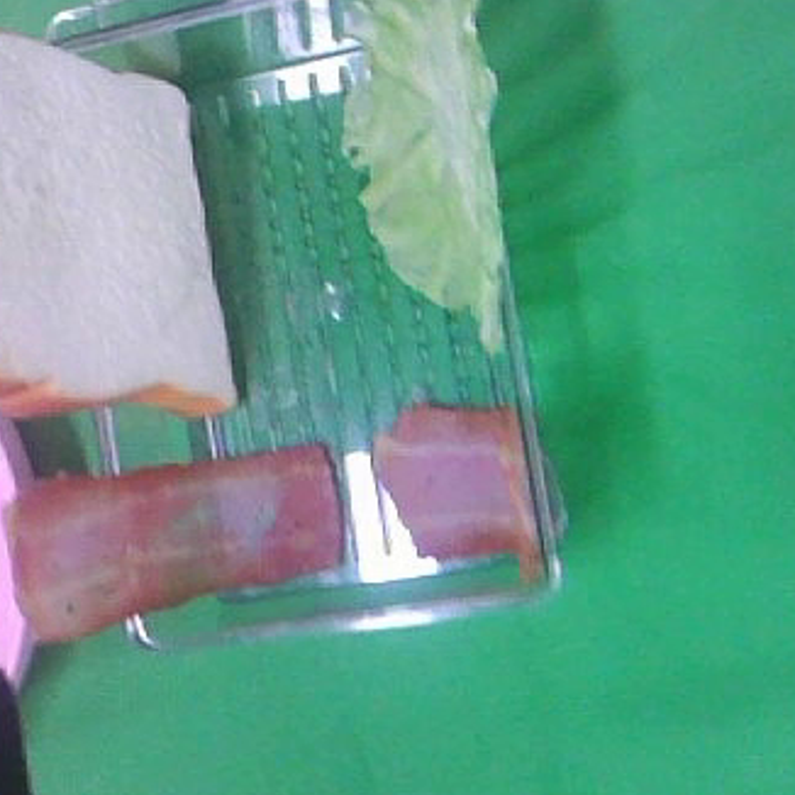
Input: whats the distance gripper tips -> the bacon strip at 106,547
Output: 25.7 centimeters
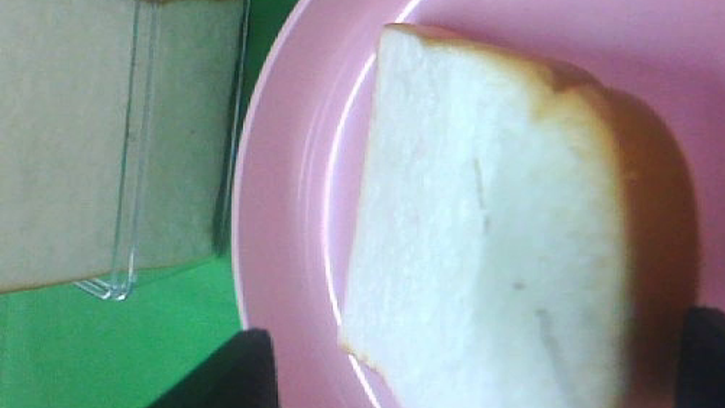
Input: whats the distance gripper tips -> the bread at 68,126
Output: 17.3 centimeters
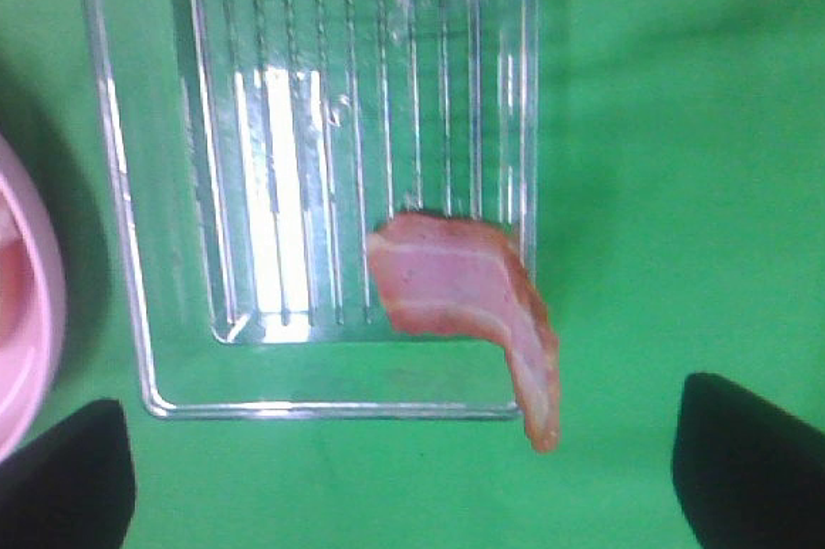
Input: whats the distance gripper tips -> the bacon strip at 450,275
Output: 14.8 centimeters
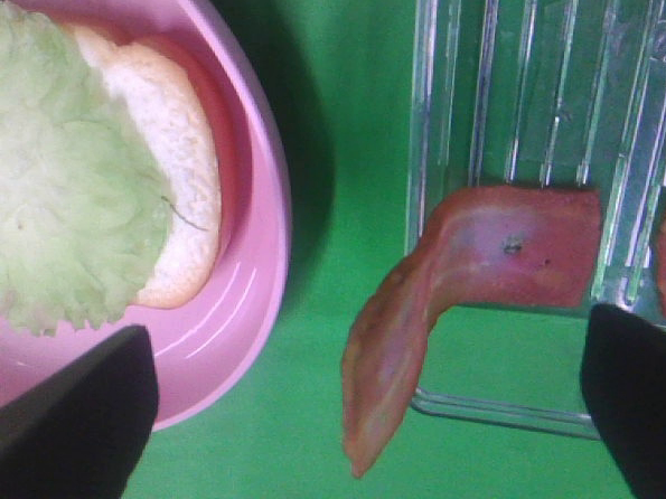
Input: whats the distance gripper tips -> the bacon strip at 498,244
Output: 8.3 centimeters
